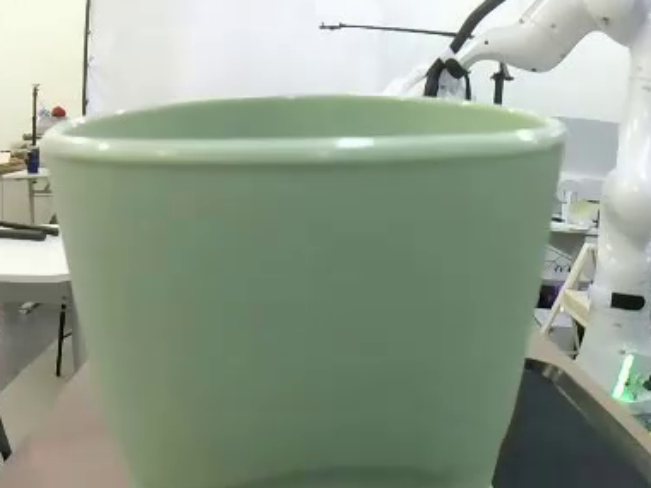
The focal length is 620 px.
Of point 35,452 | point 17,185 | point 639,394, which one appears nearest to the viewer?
point 35,452

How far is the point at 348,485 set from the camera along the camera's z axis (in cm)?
7.5

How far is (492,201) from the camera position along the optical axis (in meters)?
0.07

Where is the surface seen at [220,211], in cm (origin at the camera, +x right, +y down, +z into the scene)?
(-1.0, -0.3, 6.1)

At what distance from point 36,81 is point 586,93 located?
3.69 meters

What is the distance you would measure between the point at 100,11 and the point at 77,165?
3.63 meters

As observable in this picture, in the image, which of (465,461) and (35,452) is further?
(35,452)

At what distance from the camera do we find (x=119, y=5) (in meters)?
3.20

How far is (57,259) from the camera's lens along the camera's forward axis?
47.27 inches

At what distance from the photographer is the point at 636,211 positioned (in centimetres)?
84.6

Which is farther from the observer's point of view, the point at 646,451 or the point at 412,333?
the point at 646,451

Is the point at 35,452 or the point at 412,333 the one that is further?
the point at 35,452

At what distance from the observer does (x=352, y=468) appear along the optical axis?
74 millimetres

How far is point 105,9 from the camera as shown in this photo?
3.20 m

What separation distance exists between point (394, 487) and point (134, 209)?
1.90 inches

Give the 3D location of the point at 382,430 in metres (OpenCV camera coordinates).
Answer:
(0.007, 0.023, 0.073)

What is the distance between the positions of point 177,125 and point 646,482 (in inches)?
19.17

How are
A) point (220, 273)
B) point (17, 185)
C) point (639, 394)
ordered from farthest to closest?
point (17, 185) > point (639, 394) > point (220, 273)

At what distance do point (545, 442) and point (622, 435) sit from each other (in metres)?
0.08

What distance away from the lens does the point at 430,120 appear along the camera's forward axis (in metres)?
0.11

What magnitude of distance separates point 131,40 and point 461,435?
3.55m

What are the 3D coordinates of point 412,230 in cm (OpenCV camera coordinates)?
(0.9, -0.1, 6.4)

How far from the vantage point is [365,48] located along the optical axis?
3203mm
